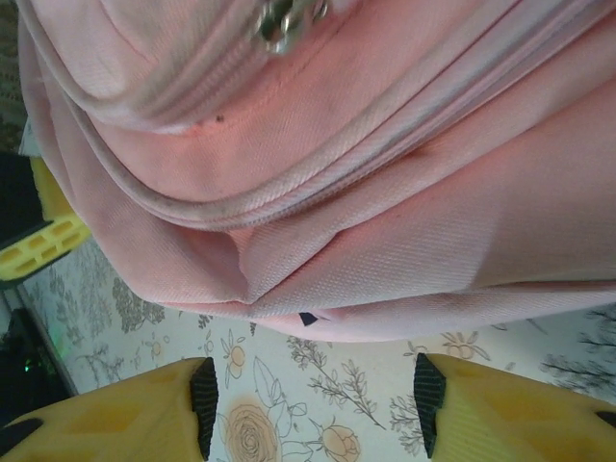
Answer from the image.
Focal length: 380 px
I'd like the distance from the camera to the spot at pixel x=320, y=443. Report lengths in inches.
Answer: about 6.7 inches
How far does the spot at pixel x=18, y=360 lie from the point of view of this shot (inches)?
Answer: about 14.3 inches
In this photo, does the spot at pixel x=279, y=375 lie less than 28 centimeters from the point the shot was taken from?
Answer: yep
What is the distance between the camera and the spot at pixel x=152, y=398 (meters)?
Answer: about 0.070 meters
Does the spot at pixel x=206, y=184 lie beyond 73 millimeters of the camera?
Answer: yep
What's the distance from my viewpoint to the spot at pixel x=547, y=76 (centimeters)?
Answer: about 8.3 centimeters
